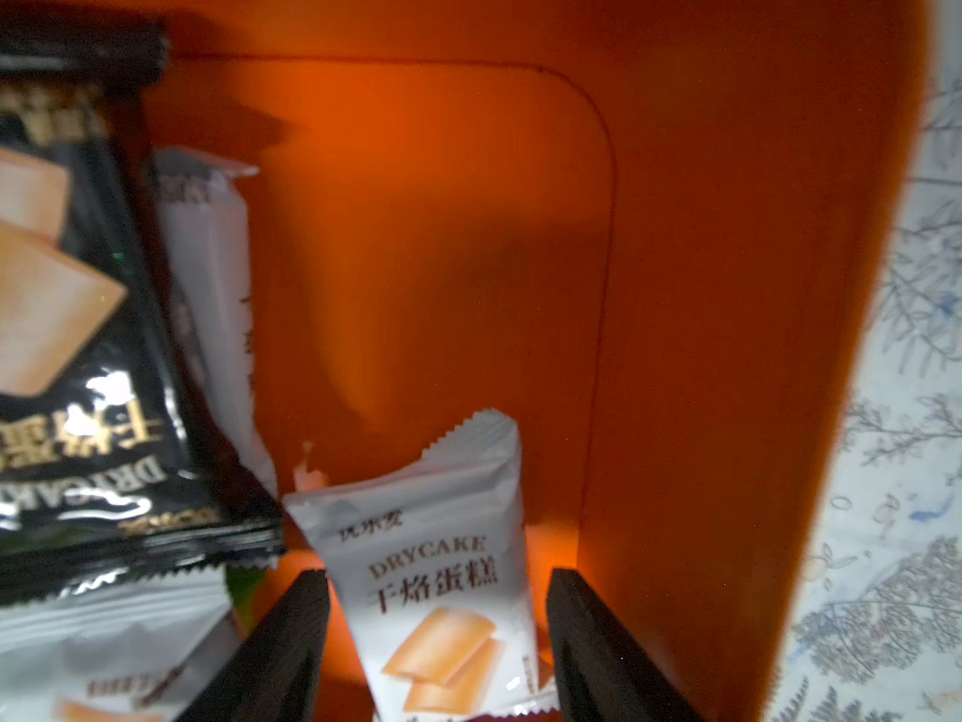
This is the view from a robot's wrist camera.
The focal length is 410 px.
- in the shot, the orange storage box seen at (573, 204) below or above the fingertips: Above
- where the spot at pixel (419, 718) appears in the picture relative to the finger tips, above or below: Below
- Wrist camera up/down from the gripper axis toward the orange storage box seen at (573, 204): Up
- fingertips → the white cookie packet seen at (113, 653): 65 mm
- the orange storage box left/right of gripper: Right
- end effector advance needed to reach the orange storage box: 34 mm
